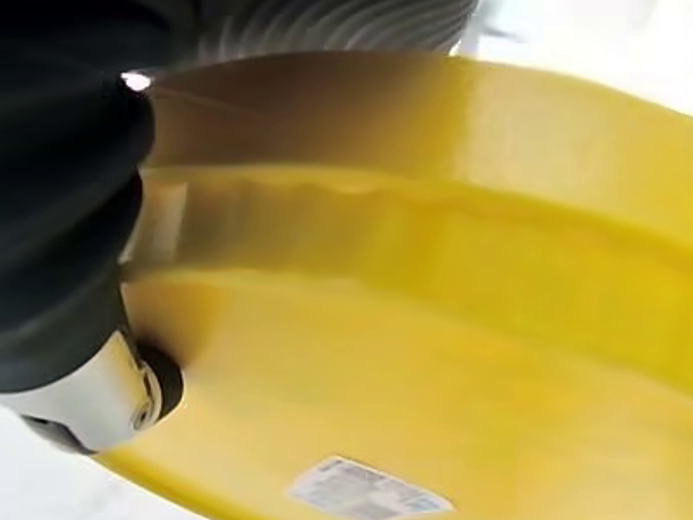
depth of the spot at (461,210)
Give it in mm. 75 millimeters
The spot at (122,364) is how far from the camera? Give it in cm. 8.7 centimeters
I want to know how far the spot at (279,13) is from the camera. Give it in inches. 3.9 inches
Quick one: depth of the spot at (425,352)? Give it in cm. 11.0 centimeters
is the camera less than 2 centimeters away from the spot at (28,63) No
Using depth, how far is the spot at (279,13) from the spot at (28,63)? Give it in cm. 5.8 centimeters
